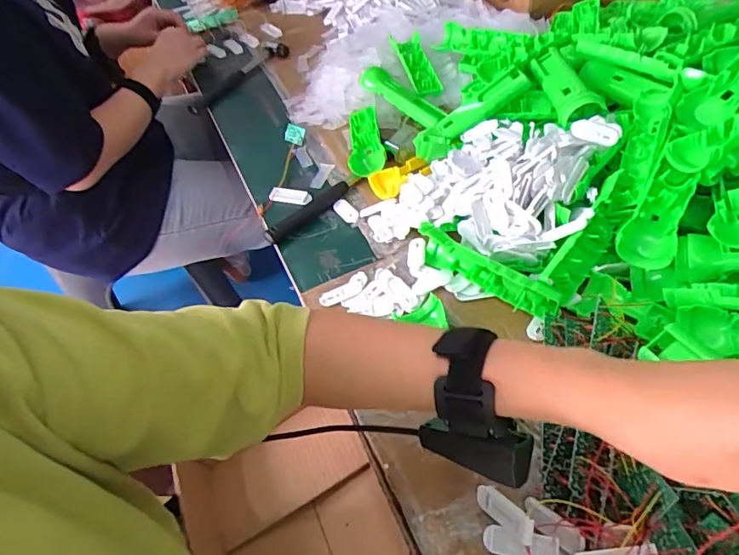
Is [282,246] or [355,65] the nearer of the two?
[282,246]

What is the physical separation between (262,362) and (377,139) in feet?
1.519

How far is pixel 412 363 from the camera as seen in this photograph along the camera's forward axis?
1.080ft

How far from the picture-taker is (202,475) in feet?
1.906

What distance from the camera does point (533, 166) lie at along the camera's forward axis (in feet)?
1.746

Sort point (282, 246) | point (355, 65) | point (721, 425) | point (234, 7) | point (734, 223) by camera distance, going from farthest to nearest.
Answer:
point (234, 7) > point (355, 65) > point (282, 246) > point (734, 223) > point (721, 425)

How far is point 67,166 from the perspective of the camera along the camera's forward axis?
0.747m

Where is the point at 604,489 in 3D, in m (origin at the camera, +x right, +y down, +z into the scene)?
(0.173, 0.155, 0.362)

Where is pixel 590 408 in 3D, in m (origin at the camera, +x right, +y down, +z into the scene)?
(0.114, 0.068, 0.255)

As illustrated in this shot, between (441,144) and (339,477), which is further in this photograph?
(441,144)

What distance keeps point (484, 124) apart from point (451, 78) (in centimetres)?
19.1

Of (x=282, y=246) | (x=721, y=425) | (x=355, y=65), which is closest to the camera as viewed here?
(x=721, y=425)

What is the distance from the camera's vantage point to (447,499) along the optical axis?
16.36 inches

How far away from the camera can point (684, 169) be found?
1.563 feet

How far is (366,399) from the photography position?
34.2 cm

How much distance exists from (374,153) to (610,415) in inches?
20.32

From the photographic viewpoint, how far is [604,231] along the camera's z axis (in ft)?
1.678

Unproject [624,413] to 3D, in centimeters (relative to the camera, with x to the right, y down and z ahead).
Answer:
(12.8, 6.8, 24.7)

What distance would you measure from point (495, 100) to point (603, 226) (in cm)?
24.6

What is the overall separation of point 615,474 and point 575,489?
0.044 metres

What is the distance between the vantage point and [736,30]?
606 mm

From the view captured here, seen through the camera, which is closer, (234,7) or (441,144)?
(441,144)

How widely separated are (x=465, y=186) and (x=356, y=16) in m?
0.602
